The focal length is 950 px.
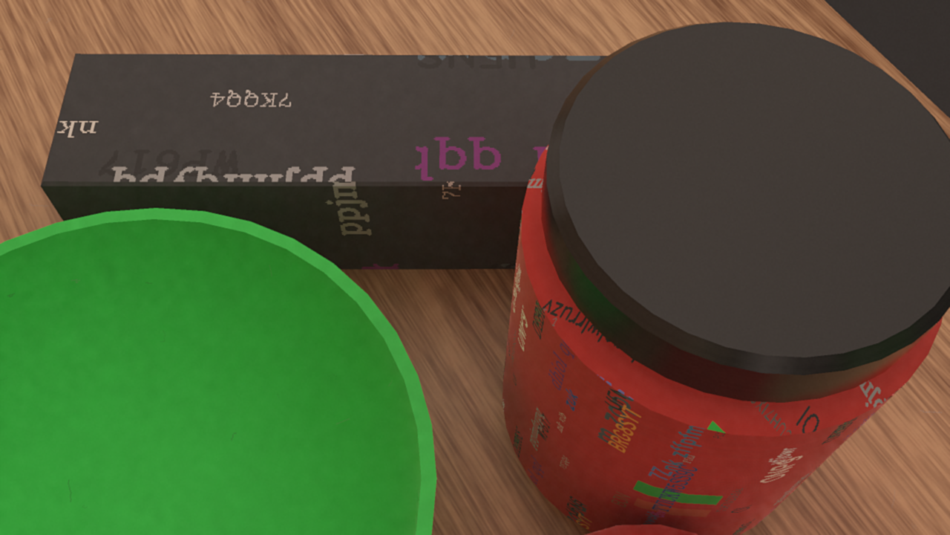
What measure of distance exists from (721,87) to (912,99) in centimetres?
3.4

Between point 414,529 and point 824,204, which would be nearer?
point 824,204

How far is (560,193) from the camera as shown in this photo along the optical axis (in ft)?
0.512

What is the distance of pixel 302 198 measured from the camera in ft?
0.777

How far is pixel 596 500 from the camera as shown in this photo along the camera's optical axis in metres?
0.208

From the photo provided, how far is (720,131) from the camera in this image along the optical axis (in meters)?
0.163

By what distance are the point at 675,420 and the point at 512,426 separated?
7.7 centimetres

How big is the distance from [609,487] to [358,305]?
0.065 m

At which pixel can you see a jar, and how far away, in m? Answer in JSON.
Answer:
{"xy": [720, 274], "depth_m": 0.149}

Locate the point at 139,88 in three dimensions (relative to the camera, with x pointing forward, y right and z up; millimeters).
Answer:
(245, -87, 46)

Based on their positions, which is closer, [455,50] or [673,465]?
[673,465]

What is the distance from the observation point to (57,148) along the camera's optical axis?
0.772 feet

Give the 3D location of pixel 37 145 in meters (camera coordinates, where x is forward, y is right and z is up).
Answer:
(0.288, -0.133, 0.037)

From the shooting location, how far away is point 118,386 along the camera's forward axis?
0.238 metres

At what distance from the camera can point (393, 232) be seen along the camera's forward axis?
251mm

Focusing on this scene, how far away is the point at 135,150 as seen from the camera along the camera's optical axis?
23.5 cm

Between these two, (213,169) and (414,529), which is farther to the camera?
(213,169)

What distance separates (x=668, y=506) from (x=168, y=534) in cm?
11.8
